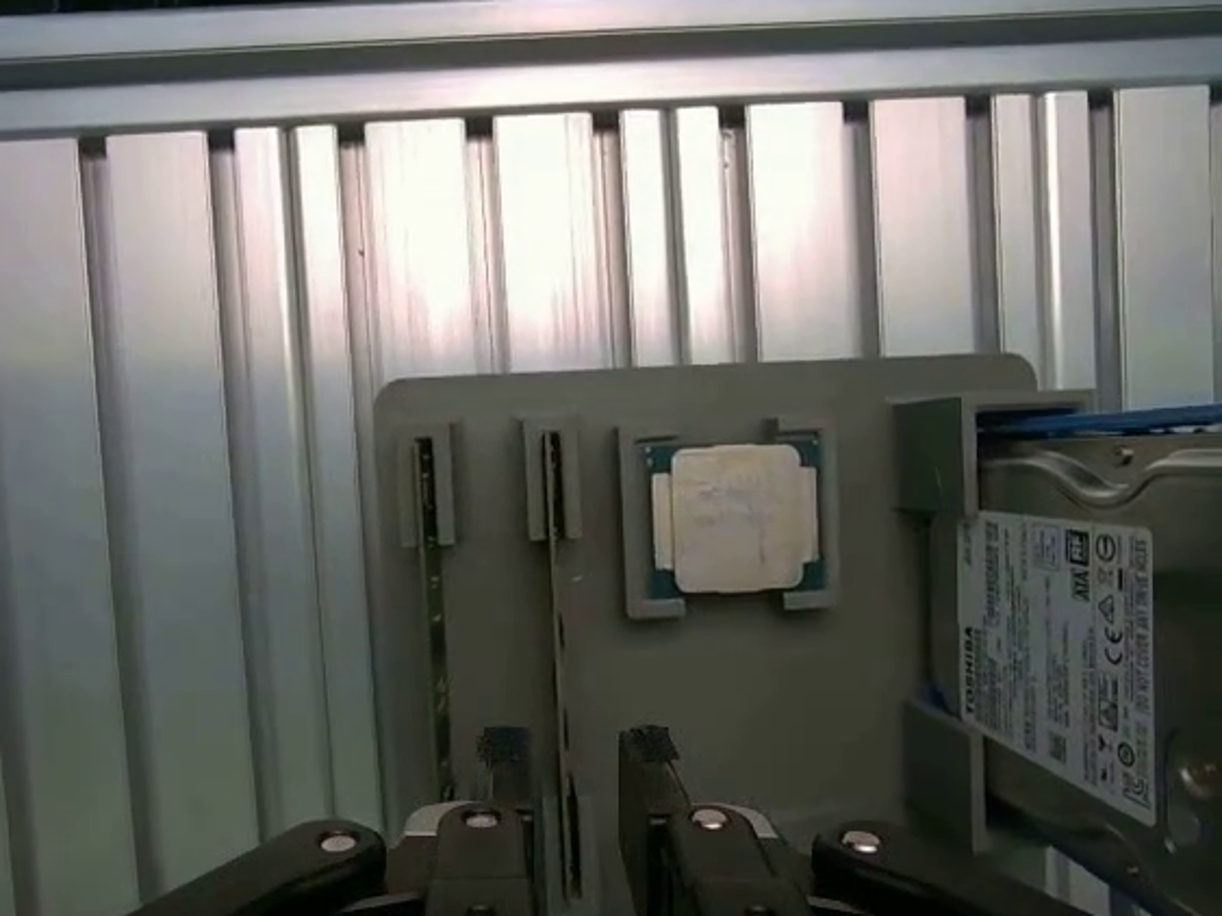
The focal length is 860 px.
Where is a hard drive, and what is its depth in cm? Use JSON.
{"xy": [1075, 608], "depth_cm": 19.3}
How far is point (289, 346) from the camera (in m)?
0.266
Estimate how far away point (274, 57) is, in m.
0.261
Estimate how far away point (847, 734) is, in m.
0.267
